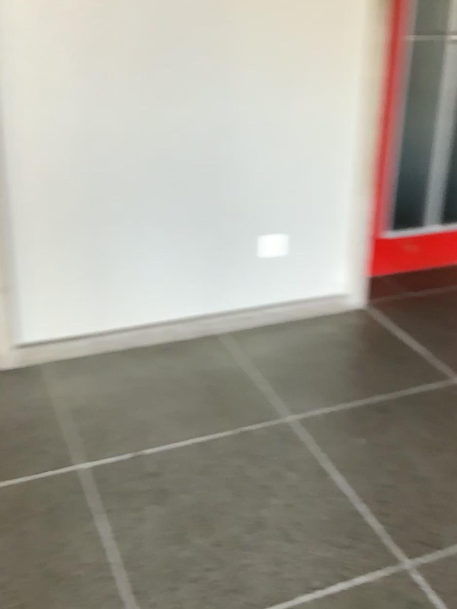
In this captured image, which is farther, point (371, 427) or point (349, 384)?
point (349, 384)

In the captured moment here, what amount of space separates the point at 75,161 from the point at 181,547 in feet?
4.36

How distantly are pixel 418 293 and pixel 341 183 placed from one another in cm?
72

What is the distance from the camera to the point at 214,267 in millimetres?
3025

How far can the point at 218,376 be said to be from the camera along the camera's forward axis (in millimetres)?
2809

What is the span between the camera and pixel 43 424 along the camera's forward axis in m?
2.52

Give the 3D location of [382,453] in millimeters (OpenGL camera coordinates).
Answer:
(472, -457, -2408)

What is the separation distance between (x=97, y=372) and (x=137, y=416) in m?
0.32

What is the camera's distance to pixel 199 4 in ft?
8.48

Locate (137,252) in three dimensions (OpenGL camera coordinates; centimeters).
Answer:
(-33, 19, -289)

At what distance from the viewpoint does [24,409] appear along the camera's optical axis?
8.54ft

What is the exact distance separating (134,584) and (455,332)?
177 centimetres

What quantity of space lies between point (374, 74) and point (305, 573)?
1829mm

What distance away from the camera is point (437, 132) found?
3.44m

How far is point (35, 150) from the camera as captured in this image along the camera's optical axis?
2605 millimetres

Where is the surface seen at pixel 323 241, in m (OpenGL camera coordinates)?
(0.39, 0.25, -3.15)

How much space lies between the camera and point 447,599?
6.18 ft

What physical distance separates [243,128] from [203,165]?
0.65ft

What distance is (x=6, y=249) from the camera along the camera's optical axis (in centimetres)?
268
